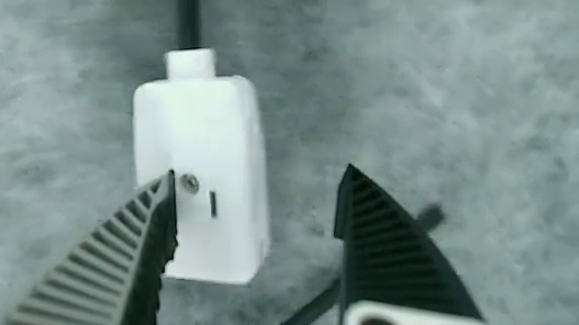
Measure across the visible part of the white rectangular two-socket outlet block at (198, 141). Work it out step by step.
True size ≈ 5.6 cm
Edges: (193, 51), (208, 280)
Size in the image = √((208 − 193)² + (280 − 51)²) = 229 px
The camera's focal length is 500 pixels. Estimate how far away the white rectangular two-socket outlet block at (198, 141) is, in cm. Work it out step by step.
Distance from the camera = focal length × true size / size in the image = 500 × 5.6 / 229 = 12.2 cm
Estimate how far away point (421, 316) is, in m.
0.07
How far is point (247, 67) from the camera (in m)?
0.14
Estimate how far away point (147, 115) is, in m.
0.12
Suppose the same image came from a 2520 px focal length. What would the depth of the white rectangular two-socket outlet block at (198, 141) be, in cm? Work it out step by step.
Distance from the camera = focal length × true size / size in the image = 2520 × 5.6 / 229 = 61.6 cm
